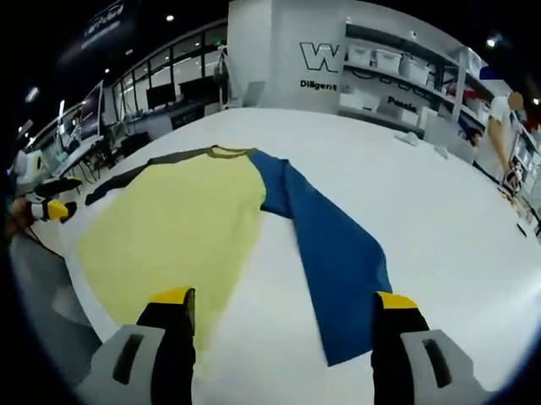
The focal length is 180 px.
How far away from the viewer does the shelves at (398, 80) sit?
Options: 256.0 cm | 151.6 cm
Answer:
151.6 cm
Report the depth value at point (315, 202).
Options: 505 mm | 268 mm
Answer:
268 mm
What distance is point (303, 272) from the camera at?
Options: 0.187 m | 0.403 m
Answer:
0.187 m
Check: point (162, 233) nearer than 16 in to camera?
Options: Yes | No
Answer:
Yes
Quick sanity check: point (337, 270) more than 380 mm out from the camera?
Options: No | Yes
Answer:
No
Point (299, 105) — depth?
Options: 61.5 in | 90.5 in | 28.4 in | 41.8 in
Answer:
90.5 in
